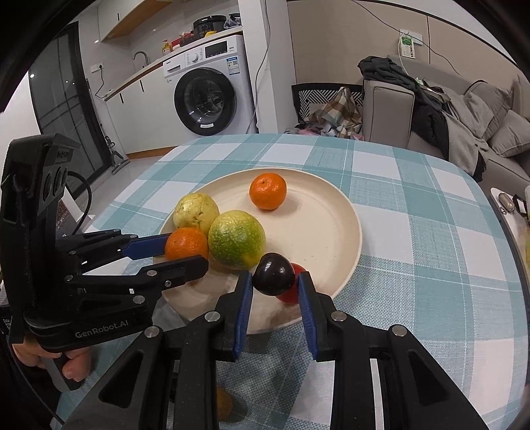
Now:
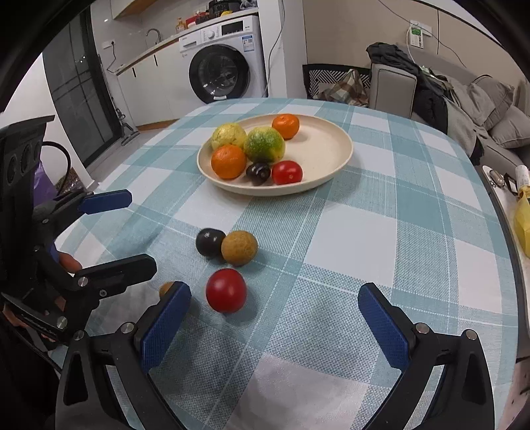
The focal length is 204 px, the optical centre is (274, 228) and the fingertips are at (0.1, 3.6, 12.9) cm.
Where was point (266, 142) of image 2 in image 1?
[235, 243]
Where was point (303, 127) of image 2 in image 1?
[292, 189]
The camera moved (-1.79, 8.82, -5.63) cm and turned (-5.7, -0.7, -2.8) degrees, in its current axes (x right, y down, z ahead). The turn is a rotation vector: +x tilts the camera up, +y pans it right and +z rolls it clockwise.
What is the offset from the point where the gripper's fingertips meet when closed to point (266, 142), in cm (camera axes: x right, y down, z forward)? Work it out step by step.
Same point in image 1: (235, 243)
Lens distortion: too large to triangulate
Depth ≈ 20.3 cm
Right of the camera ≈ -0.9 cm
Down from the camera ≈ -9.3 cm
Offset = (right, down, depth) - fingertips = (-0.9, -9.3, 20.3) - (0.1, 3.6, 12.9) = (-1.0, -12.9, 7.4) cm
Would closing now pinch that exact spot? no
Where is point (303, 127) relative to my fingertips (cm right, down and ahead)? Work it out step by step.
Same point in image 1: (292, 189)
Lens distortion: too large to triangulate
Depth ≈ 29.1 cm
Right of the camera ≈ 4.5 cm
Down from the camera ≈ -16.0 cm
Offset = (right, down, depth) - fingertips = (4.5, -16.0, 29.1) - (0.1, 3.6, 12.9) = (4.4, -19.6, 16.2) cm
Would closing now pinch that exact spot? no
